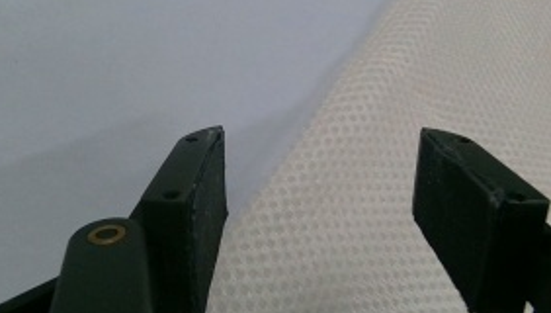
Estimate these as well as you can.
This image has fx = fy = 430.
what is distance of the spot at (268, 300) to the camera
In millimeters, please. 115 mm
The spot at (432, 175) is further than the spot at (526, 200) by how much? In millimeters, please. 24 mm
farther from camera: the spot at (170, 214) or the spot at (489, 69)? the spot at (489, 69)
